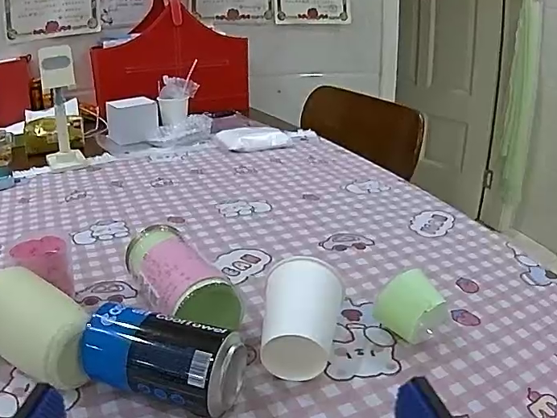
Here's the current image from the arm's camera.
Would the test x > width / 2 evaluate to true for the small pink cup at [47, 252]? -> no
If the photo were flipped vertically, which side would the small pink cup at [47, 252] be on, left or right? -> left
